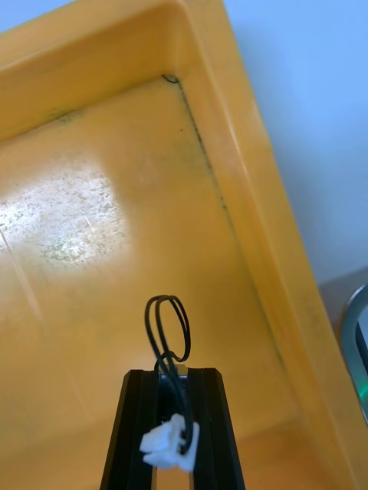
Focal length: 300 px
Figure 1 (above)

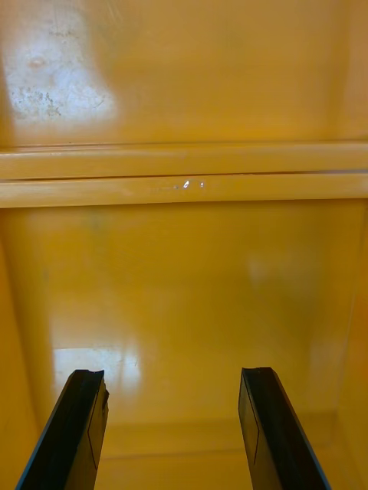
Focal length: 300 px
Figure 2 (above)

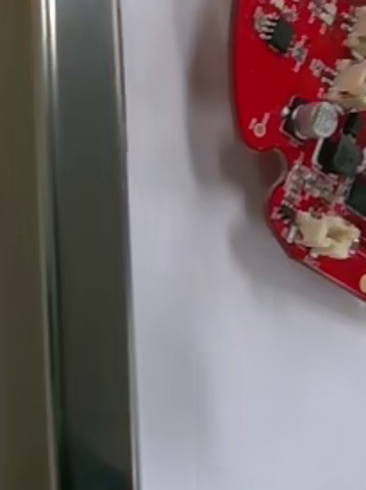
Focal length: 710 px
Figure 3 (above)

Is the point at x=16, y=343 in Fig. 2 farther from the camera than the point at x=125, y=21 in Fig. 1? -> yes
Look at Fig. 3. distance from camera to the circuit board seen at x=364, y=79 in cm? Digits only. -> 12.6
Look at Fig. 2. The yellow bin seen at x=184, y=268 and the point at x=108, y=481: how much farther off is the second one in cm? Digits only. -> 4.4
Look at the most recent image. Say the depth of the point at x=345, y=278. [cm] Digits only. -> 13.8
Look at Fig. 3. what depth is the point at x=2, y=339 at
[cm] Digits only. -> 11.6
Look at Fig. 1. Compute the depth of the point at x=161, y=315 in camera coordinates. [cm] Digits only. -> 21.8
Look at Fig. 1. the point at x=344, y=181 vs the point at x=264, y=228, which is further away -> point at x=344, y=181
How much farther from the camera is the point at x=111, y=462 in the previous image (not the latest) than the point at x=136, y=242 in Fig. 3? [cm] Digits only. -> 18.2
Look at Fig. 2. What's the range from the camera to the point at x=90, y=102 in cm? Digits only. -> 21.9
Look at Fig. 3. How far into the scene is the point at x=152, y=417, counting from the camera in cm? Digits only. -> 12.9
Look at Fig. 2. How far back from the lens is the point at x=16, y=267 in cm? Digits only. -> 25.1
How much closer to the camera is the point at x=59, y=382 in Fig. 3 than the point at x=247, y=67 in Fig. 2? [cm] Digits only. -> 11.7
